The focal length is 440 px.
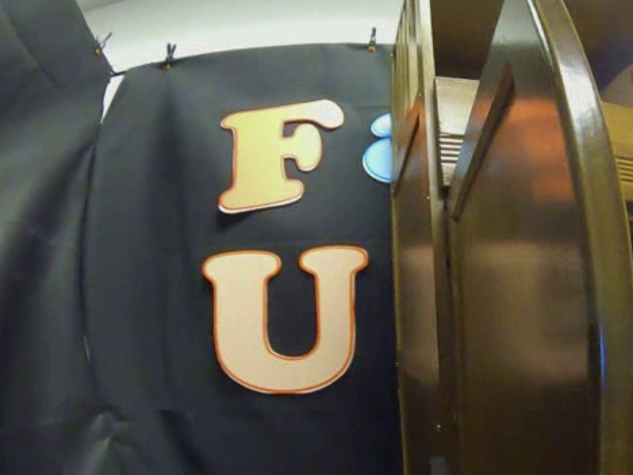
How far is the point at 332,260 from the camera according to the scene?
807 millimetres

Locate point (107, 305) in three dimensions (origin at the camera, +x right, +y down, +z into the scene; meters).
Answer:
(-0.424, 0.121, 0.790)

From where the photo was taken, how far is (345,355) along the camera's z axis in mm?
757

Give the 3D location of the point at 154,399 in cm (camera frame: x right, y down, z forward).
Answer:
(-34.1, 33.6, 77.3)

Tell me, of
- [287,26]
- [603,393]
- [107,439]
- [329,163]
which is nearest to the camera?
[603,393]

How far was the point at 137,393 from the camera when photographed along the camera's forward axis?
2.488 ft

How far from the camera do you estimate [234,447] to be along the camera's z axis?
0.753m

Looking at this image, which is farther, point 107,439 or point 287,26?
point 287,26

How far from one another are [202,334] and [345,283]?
0.305 meters

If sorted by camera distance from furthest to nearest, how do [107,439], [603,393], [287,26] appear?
[287,26], [107,439], [603,393]

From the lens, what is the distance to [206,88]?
1021 mm

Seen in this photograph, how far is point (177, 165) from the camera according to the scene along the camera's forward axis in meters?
0.943

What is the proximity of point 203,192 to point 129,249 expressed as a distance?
0.202 meters

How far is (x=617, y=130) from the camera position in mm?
379

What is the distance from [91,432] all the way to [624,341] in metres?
0.830

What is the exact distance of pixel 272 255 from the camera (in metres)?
0.826

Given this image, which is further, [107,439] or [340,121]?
[340,121]

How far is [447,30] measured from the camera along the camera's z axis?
772 millimetres

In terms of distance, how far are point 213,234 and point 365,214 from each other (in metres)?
0.309

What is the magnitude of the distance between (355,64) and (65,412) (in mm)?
1029

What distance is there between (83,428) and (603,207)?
829 millimetres

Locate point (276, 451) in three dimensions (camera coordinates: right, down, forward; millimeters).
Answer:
(-97, 453, 738)
